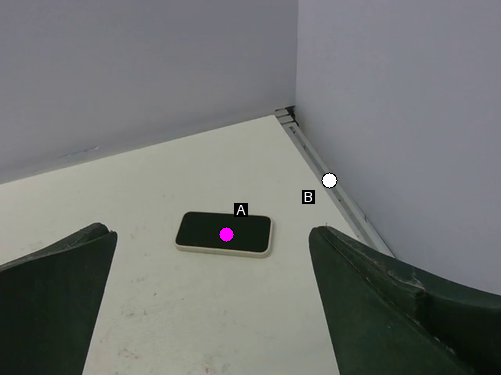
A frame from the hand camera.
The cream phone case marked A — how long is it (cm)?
approx. 14.8 cm
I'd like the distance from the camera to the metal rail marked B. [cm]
approx. 61.3 cm
